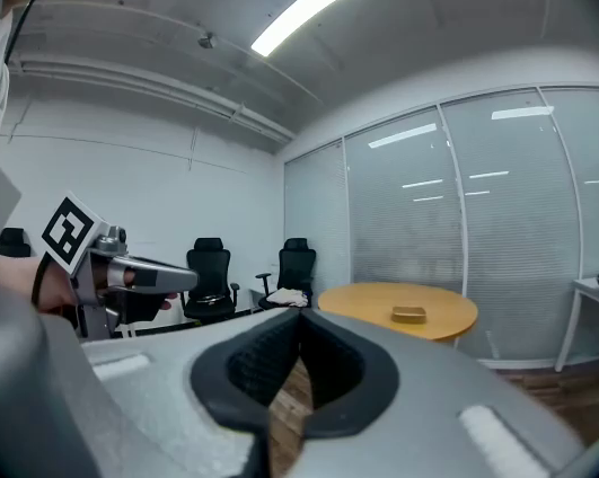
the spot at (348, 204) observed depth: 184cm
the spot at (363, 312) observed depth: 87cm
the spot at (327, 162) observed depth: 204cm
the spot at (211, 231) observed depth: 209cm
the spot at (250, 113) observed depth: 185cm
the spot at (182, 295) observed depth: 157cm
